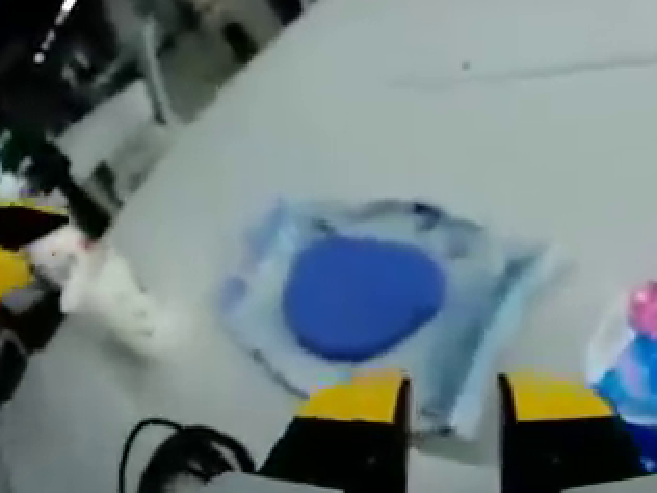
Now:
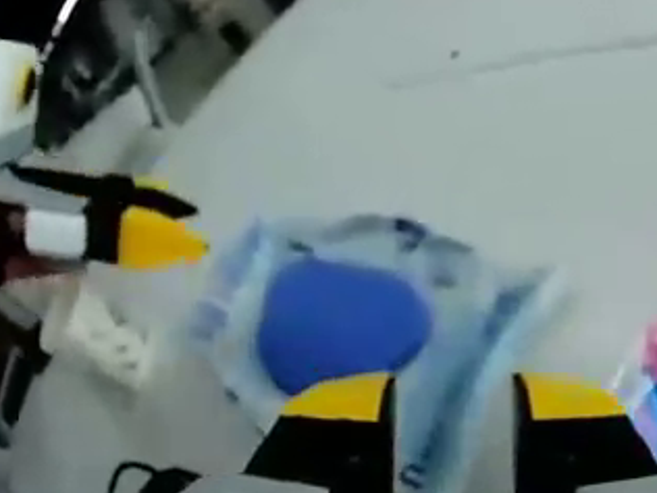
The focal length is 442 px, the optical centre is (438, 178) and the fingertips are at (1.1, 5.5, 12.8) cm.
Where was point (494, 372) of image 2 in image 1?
[502, 326]
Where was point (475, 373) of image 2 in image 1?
[485, 328]
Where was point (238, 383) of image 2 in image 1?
[263, 345]
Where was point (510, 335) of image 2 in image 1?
[516, 296]
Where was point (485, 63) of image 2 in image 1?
[493, 73]
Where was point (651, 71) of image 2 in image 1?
[646, 86]
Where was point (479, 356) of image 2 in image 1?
[489, 314]
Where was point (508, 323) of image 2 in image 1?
[514, 286]
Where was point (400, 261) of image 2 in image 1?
[418, 237]
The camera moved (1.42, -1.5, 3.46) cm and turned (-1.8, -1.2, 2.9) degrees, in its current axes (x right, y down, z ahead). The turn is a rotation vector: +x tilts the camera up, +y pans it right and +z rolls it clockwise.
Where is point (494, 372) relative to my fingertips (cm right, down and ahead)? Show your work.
In image 1: (502, 326)
Lens distortion: too large to triangulate
Depth by eye ≈ 13.9 cm
Right of the camera ≈ 1.9 cm
Down from the camera ≈ 6.6 cm
From the fingertips = (right, down, depth) − fingertips = (1.9, 6.6, 13.9) − (1.1, 5.5, 12.8) = (0.8, 1.1, 1.1) cm
Is that point where the fingertips would close? maybe
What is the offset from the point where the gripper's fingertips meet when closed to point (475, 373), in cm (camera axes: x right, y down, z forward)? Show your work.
In image 1: (485, 328)
Lens distortion: too large to triangulate
Depth by eye ≈ 14.0 cm
Right of the camera ≈ 1.3 cm
Down from the camera ≈ 6.7 cm
From the fingertips = (right, down, depth) − fingertips = (1.3, 6.7, 14.0) − (1.1, 5.5, 12.8) = (0.2, 1.2, 1.2) cm
Is that point where the fingertips would close? maybe
